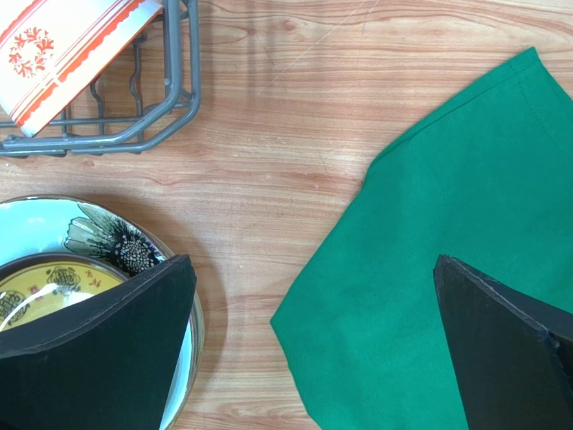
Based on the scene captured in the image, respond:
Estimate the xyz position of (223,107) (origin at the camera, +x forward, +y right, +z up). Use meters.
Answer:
(0.317, -0.047, 0.080)

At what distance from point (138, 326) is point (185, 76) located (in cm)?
25.2

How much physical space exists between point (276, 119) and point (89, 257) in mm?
166

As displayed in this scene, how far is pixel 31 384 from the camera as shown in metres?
0.069

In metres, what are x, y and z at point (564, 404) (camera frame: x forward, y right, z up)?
(0.067, 0.047, -0.032)

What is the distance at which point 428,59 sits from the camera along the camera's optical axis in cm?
30.2

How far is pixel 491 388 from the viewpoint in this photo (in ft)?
0.318

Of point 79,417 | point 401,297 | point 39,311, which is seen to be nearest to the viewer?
point 79,417

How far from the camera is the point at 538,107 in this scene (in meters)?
0.291

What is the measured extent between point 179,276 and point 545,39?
31.2 centimetres

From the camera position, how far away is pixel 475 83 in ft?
0.966

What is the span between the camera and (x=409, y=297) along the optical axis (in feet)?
0.925

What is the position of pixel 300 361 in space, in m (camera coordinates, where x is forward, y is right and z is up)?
(0.289, 0.010, -0.101)

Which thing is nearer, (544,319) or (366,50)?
(544,319)

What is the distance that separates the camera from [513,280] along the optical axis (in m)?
0.266

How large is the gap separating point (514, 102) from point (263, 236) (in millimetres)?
209

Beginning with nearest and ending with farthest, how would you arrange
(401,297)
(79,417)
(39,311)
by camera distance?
(79,417)
(401,297)
(39,311)

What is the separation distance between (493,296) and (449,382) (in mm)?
202

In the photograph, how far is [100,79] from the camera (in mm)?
323

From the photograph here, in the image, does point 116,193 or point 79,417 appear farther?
point 116,193

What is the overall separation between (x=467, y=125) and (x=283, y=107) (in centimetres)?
13.5

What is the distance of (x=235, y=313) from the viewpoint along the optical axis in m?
0.322

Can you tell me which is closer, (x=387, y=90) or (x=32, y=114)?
(x=32, y=114)
